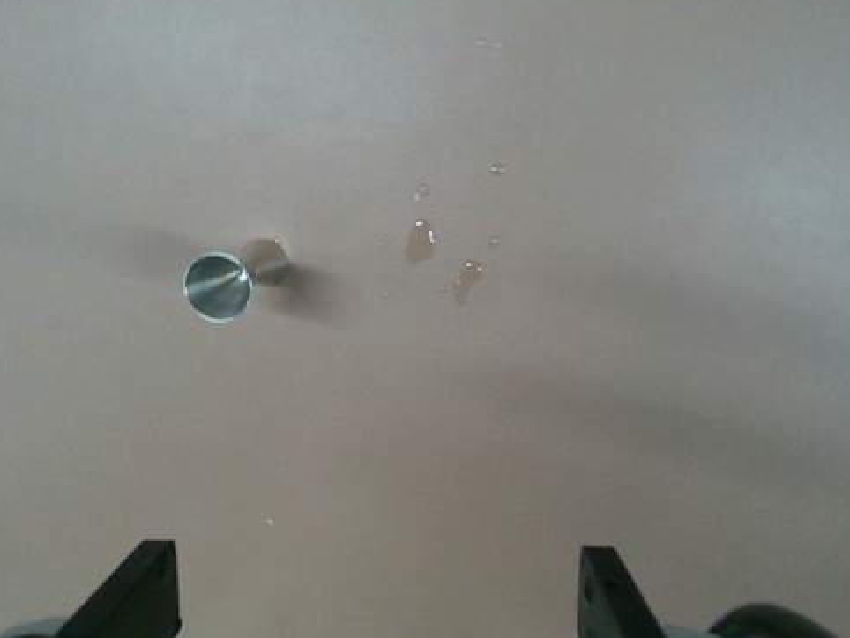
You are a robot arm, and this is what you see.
Input: how much do we translate the arm in the plane normal to the approach direction to target the metal jigger at (223, 279)
[cm]
Output: Left: 13.1 cm and up: 6.5 cm.
Input: How far in front of the end effector tip, along its axis, is the metal jigger at (223, 279)? [cm]
Output: ~32.7 cm.
